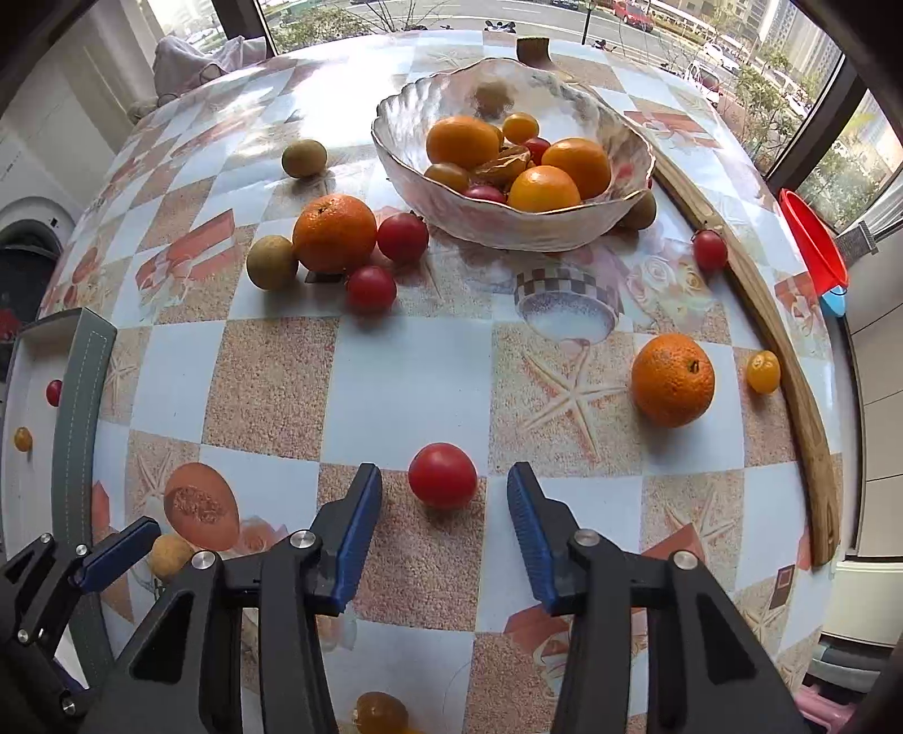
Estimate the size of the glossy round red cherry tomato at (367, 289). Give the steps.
Physical span ≈ 2.1 cm
Edge pixels: (346, 290), (396, 288)
Span in pixels = √((396 - 346)² + (290 - 288)²) = 50 px
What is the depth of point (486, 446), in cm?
13.0
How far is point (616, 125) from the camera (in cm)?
12.5
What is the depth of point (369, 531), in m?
0.098
